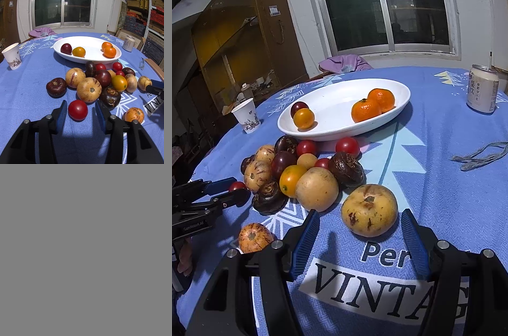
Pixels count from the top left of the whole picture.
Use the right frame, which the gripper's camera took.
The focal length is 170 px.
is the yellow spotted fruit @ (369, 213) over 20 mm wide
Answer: yes
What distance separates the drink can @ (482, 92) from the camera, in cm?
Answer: The camera is 21.7 cm from the drink can @ (482, 92).
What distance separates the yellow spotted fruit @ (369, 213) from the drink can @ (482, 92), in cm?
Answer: Approximately 29.6 cm.
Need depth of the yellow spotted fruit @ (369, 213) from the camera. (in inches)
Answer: Its depth is about 4.4 in.
